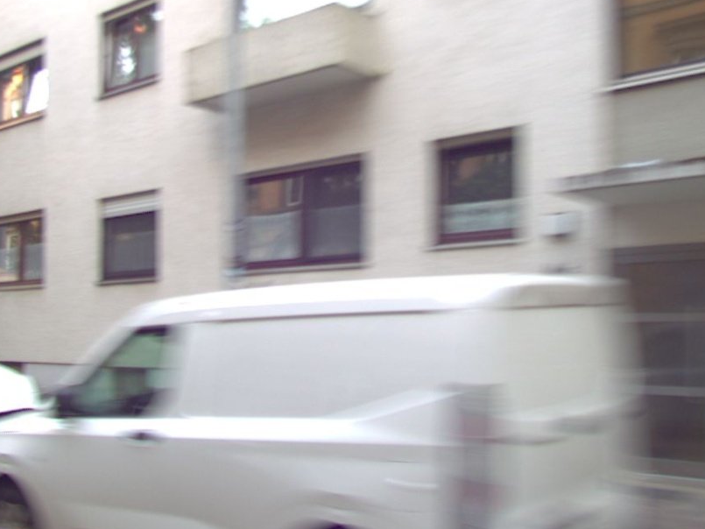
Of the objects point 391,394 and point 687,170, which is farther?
point 687,170

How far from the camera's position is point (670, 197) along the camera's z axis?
7841 millimetres

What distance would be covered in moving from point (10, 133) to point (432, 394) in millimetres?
13095

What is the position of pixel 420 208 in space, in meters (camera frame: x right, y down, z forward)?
(0.72, -0.58, 9.43)

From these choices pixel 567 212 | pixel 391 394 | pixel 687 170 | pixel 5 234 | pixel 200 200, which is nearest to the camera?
pixel 391 394

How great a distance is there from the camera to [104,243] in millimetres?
13108

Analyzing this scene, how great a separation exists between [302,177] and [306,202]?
0.31m

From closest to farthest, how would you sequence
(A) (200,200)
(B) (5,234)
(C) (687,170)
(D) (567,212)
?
(C) (687,170)
(D) (567,212)
(A) (200,200)
(B) (5,234)

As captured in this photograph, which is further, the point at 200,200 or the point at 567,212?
the point at 200,200

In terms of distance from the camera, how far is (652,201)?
7.97 m

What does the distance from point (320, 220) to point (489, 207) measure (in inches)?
89.0

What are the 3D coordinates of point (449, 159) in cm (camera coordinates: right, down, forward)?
(104, -109, 956)

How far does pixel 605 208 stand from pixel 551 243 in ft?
1.98

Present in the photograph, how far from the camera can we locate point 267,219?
36.9ft

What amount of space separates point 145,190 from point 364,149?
3975 millimetres

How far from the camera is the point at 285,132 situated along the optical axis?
1069 centimetres

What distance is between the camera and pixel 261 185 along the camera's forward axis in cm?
1185

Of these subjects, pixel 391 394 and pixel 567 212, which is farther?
pixel 567 212

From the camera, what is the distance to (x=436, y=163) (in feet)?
31.1

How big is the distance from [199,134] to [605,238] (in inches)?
229

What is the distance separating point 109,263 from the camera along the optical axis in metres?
13.0

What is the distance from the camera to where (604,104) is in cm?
824

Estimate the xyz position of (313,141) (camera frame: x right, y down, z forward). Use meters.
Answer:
(-0.47, -1.41, 10.46)
